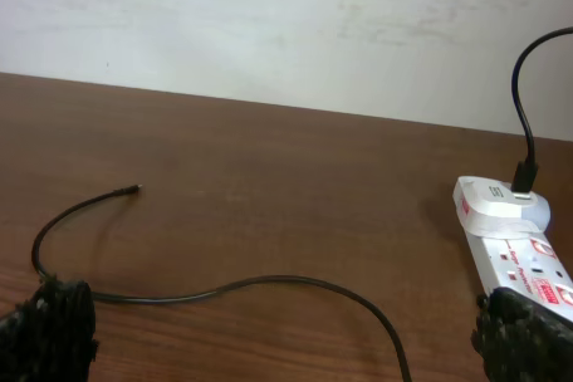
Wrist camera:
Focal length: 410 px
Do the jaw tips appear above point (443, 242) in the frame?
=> No.
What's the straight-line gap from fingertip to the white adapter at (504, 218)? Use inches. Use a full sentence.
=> The white adapter at (504, 218) sits 11.8 inches from the gripper's fingertips.
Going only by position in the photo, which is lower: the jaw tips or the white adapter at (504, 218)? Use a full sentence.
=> The jaw tips are lower in the photo.
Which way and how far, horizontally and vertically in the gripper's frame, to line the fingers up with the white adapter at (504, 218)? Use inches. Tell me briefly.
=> Move 6.9 inches to the right and 4.6 inches down.
